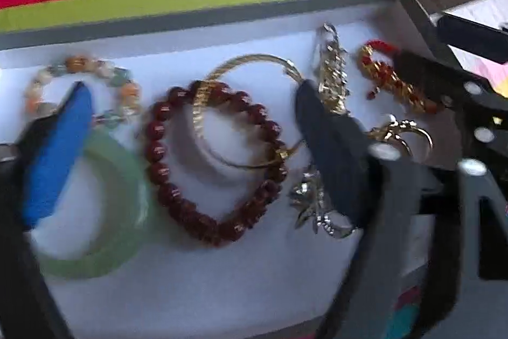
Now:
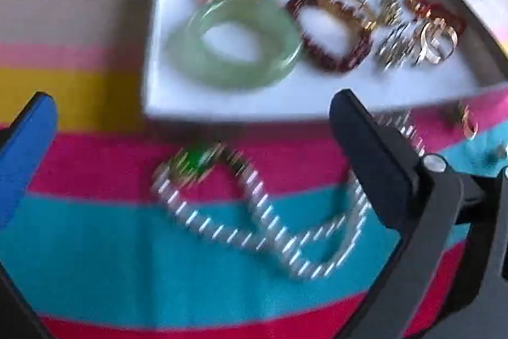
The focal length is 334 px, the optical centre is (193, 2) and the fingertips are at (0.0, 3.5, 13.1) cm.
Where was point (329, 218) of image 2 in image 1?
out of view
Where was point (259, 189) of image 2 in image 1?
out of view
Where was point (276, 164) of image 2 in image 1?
out of view
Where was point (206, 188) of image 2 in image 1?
out of view
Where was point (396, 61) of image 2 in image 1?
[320, 212]
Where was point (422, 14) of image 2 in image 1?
[383, 79]
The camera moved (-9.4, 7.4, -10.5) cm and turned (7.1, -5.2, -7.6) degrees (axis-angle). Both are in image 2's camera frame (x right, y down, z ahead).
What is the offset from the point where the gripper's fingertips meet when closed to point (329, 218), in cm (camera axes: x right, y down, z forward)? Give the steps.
In image 1: out of view, so can't triangulate
Depth: about 13.3 cm
Right of the camera: about 6.9 cm
Down from the camera: about 11.0 cm
Offset = (right, down, depth) - fingertips = (6.9, 11.0, 13.3) - (0.0, 3.5, 13.1) = (6.9, 7.5, 0.2) cm
Between the fingers? no
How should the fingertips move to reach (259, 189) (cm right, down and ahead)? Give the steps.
In image 1: out of view, so can't triangulate
Depth: about 14.7 cm
Right of the camera: about 3.3 cm
Down from the camera: about 9.5 cm
Offset = (right, down, depth) - fingertips = (3.3, 9.5, 14.7) - (0.0, 3.5, 13.1) = (3.3, 6.0, 1.6) cm
Between the fingers? no
